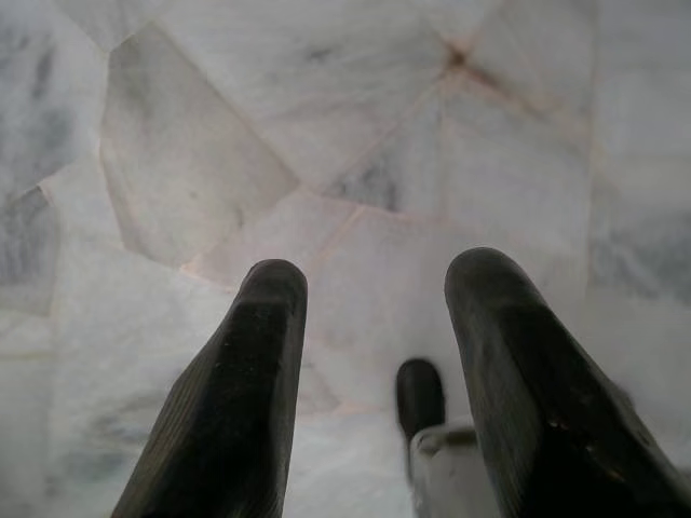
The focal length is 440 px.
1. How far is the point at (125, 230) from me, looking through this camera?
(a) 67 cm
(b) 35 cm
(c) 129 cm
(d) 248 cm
(a)
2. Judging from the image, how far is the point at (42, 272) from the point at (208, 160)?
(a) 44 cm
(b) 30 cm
(b)
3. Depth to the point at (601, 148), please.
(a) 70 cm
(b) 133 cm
(a)
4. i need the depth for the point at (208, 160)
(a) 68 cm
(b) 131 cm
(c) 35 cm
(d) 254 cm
(a)
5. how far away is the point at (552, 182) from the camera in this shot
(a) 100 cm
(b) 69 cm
(b)
